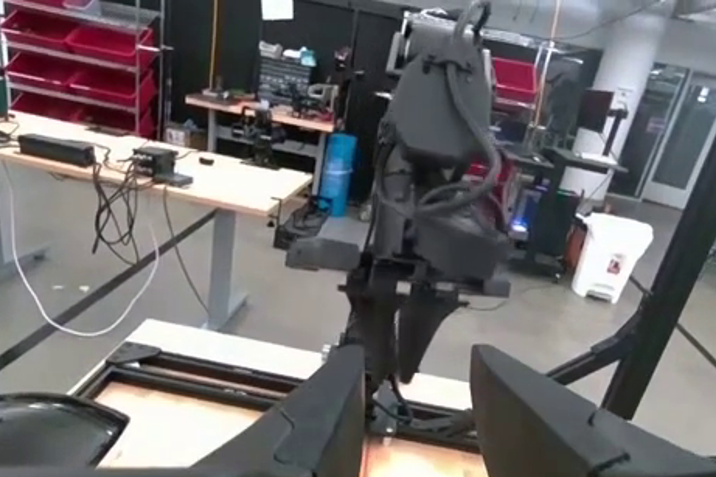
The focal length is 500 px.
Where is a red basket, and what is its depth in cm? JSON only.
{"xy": [38, 30], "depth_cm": 394.0}
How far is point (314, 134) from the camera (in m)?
4.43
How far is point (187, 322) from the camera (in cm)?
250.9
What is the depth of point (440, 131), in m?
0.33
